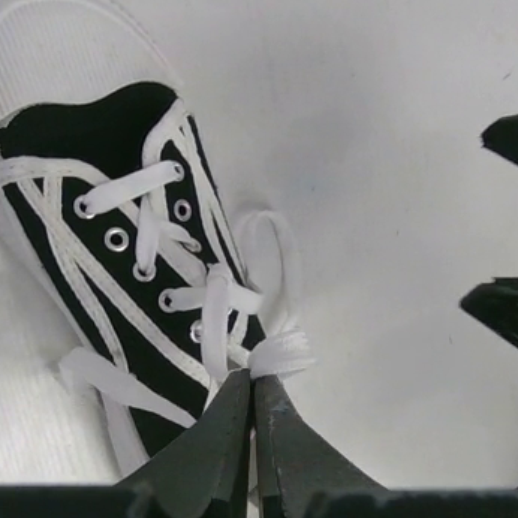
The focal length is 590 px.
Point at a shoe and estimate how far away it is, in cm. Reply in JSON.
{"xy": [72, 125], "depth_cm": 21.2}
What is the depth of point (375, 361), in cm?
38.5
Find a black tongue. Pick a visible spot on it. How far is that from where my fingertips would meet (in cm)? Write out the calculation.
Where the fingertips would meet: at (252, 385), depth ~ 14.9 cm
Black tongue: at (102, 132), depth ~ 21.8 cm
Ahead = object depth - fingertip depth = 21.8 - 14.9 = 6.9 cm
Right of the fingertips ~ -5.7 cm
Down from the fingertips ~ -8.6 cm
Total distance = sqrt(ahead**2 + right**2 + down**2) = sqrt(6.9**2 + (-5.7)**2 + (-8.6)**2) = 12.4 cm
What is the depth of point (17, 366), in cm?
25.1
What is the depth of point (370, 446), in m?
0.394
